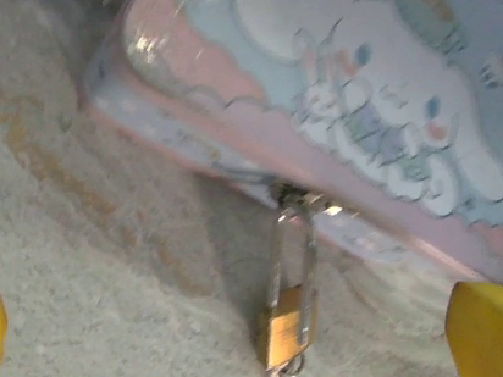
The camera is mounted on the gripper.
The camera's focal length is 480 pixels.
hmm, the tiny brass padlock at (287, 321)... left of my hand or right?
Right.

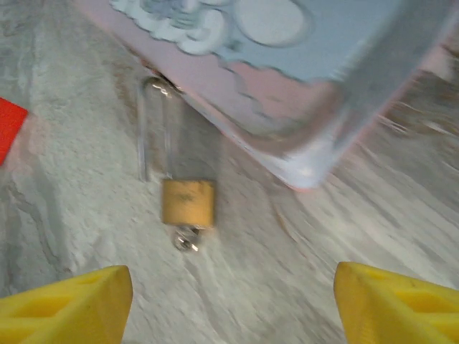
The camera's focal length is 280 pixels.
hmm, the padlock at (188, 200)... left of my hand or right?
Left.

